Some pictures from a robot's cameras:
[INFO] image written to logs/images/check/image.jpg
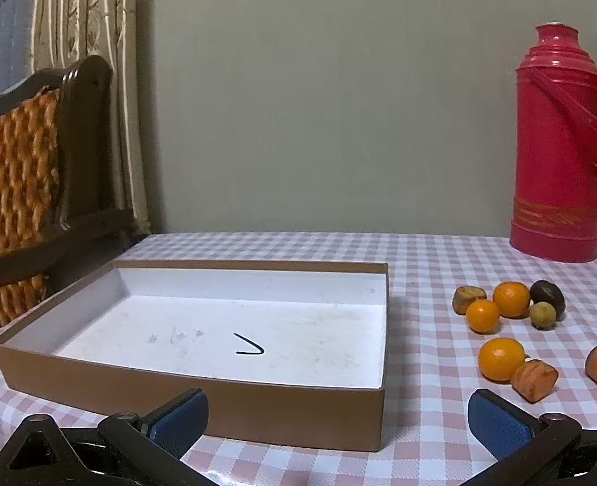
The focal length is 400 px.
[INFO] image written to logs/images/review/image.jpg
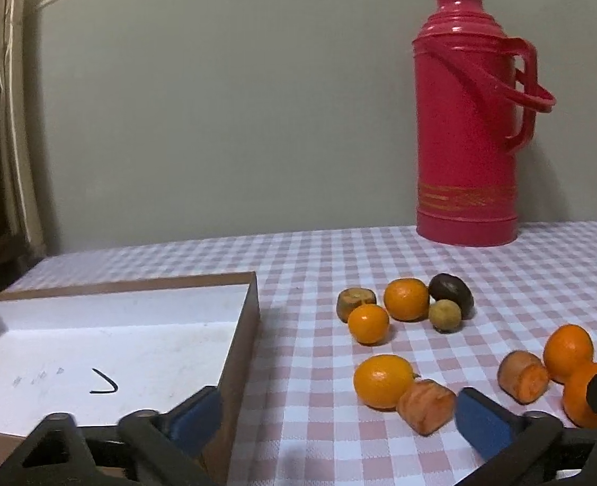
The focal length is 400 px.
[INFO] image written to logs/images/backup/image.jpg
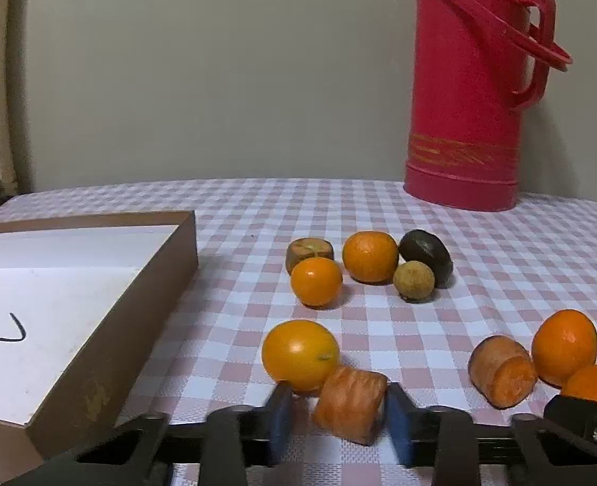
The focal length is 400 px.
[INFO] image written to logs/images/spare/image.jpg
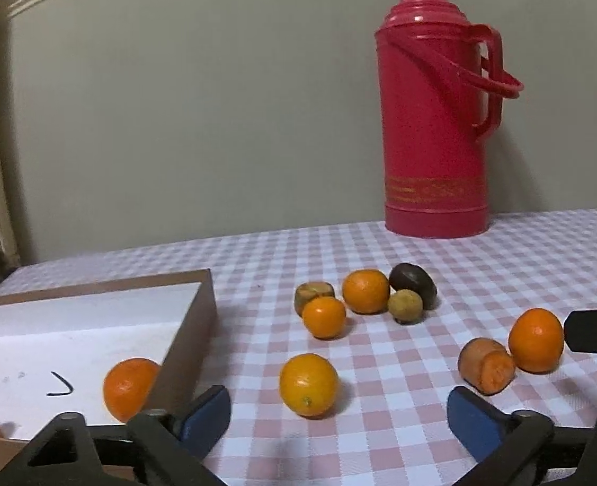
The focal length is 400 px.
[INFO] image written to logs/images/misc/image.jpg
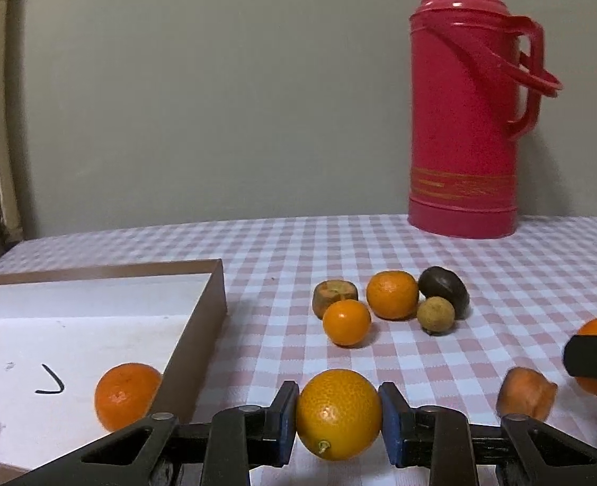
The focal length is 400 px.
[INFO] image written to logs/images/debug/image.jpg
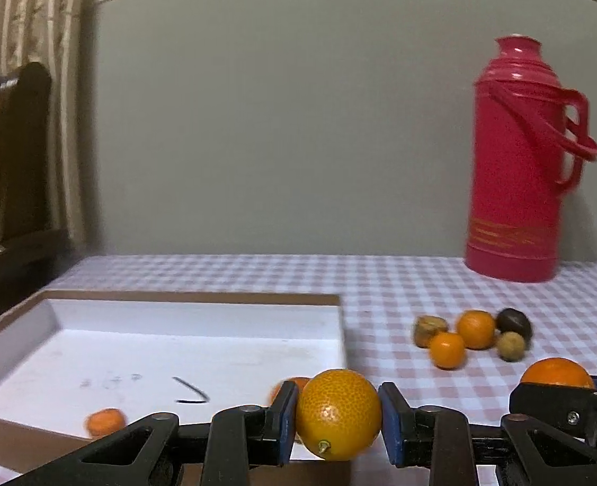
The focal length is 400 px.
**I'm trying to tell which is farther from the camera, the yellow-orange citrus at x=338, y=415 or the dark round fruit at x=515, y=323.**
The dark round fruit

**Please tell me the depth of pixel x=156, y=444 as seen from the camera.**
About 3.1 inches

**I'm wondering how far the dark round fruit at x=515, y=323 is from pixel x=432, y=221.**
About 13.7 inches

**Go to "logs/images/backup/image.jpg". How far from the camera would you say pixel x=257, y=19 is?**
About 20.2 inches

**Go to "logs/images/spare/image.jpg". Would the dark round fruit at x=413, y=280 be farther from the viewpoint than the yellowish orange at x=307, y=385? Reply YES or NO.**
YES

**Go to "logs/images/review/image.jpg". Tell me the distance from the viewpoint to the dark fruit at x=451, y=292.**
About 11.8 inches

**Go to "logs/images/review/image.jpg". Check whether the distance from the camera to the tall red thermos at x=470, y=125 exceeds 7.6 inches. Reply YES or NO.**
YES

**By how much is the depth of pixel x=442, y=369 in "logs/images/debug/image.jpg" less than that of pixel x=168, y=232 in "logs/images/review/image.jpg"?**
15.0 inches

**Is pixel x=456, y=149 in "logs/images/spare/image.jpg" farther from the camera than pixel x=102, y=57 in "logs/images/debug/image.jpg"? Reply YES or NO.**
NO

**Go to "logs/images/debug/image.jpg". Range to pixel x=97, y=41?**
About 25.5 inches

